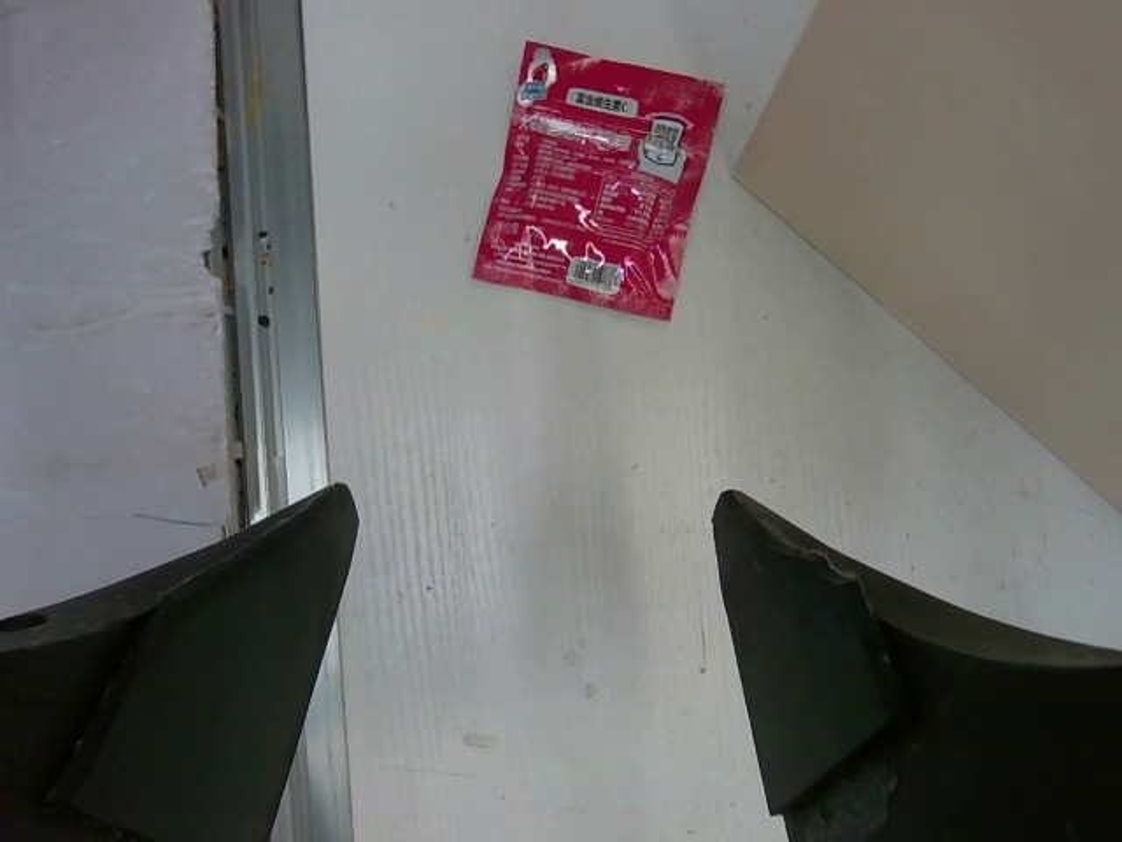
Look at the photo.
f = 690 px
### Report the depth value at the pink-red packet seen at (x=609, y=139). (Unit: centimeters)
30.2cm

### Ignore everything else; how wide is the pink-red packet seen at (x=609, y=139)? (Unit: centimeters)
8.5cm

